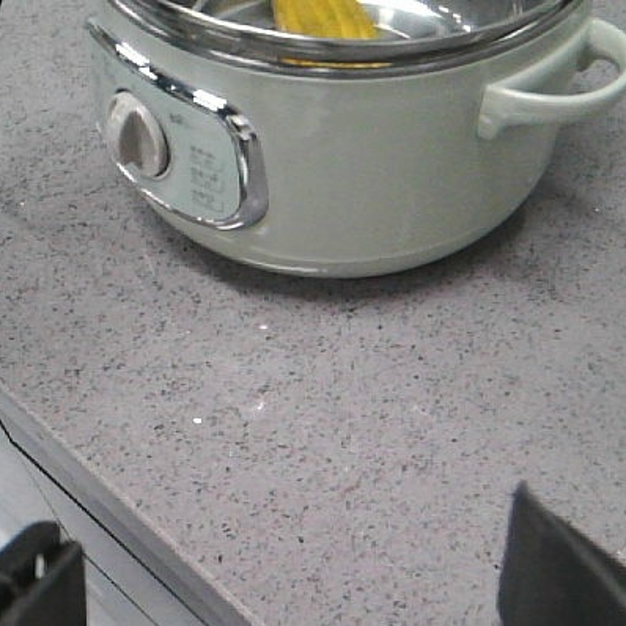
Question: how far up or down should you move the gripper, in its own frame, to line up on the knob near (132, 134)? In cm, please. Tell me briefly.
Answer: It's 4.3 centimetres up.

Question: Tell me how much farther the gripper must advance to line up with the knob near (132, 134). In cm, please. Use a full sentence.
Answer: To be level with the knob near (132, 134), the gripper must still advance 25.8 centimetres.

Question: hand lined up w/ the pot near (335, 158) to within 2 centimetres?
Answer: No.

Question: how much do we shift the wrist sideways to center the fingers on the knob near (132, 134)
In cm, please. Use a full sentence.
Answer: Seen from the wrist camera, the knob near (132, 134) is offset from the fingertips by 6.7 centimetres to the left.

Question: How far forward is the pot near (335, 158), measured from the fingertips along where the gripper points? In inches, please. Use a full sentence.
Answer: The axial distance from the jaws to the pot near (335, 158) is 9.1 inches.

